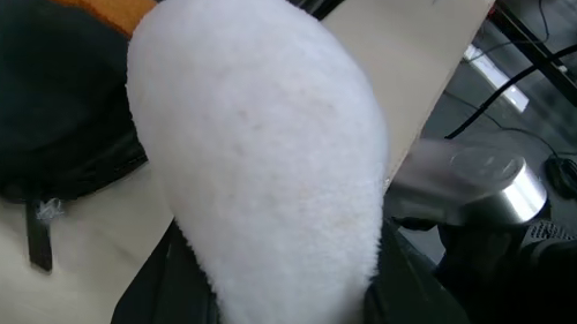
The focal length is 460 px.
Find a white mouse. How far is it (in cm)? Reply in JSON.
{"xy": [260, 121], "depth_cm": 6.1}
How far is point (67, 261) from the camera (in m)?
0.138
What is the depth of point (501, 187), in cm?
37.9
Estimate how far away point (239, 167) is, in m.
0.061
